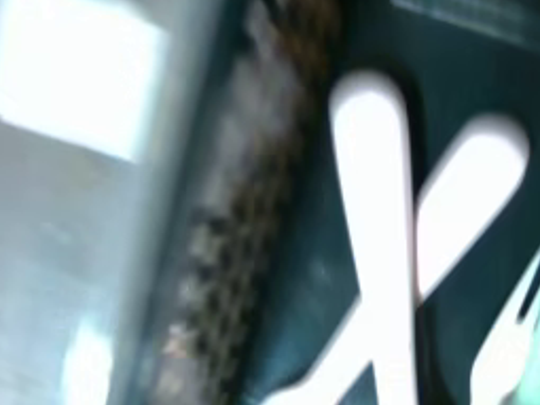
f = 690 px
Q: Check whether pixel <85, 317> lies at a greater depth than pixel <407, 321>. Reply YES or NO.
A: YES
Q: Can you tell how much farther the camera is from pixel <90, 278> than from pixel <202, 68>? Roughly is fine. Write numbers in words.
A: eleven centimetres
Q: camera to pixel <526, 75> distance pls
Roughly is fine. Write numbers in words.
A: twenty-one centimetres
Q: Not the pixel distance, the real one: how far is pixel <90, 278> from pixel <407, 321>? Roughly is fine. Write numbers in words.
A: eleven centimetres
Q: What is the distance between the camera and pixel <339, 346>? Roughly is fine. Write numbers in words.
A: twenty-two centimetres
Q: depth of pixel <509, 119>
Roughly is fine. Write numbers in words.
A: twenty-one centimetres
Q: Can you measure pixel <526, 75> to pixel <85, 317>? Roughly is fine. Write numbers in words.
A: seventeen centimetres
